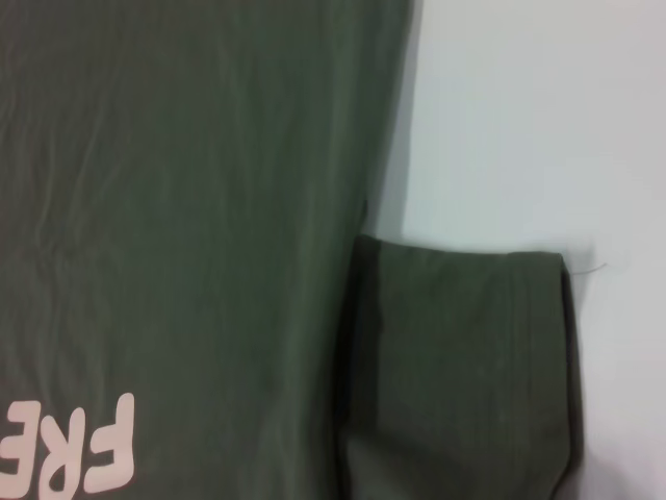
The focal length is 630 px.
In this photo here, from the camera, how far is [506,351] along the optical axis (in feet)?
0.79

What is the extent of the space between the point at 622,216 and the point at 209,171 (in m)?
0.22

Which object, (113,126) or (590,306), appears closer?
(590,306)

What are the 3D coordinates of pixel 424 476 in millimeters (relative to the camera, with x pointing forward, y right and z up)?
(240, 32, -85)

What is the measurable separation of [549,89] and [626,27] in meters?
0.04

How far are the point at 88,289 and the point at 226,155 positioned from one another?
0.12m

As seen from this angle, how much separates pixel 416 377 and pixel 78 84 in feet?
1.13

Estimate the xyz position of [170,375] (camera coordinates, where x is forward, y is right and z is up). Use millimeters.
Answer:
(322, -86, -63)

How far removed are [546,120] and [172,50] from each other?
0.848ft

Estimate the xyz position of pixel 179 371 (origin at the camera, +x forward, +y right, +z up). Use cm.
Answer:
(32.0, -8.1, -6.0)

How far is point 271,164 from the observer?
1.103ft

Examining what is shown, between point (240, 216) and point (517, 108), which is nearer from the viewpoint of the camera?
point (517, 108)

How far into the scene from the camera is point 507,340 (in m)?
0.24

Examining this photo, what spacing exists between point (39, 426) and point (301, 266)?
0.18m

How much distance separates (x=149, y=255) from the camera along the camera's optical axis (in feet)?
1.18

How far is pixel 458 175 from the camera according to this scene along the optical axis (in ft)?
0.91

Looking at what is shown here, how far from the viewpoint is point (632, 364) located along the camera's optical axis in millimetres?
219

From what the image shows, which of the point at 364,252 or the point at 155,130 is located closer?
the point at 364,252

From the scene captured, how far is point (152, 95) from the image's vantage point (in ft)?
1.34

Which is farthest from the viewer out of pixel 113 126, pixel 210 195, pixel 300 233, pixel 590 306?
pixel 113 126

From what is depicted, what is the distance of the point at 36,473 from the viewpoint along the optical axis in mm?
346

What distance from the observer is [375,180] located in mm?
299

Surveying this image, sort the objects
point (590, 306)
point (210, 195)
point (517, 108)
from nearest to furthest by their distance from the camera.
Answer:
point (590, 306)
point (517, 108)
point (210, 195)
